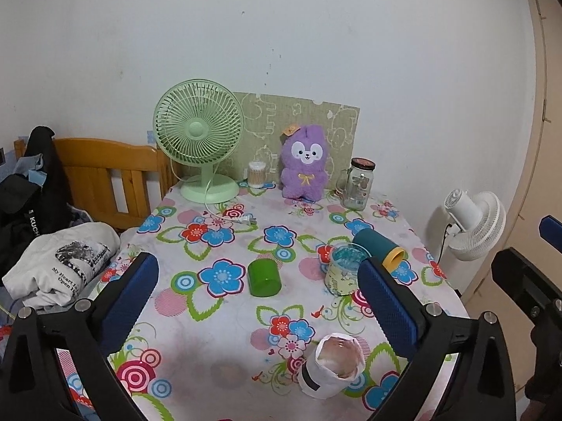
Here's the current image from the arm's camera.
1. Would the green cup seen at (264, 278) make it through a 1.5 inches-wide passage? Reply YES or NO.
NO
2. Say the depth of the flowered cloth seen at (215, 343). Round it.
11 inches
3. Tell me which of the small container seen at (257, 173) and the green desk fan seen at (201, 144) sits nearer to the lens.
the green desk fan
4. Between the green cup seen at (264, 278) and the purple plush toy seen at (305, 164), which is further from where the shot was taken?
the purple plush toy
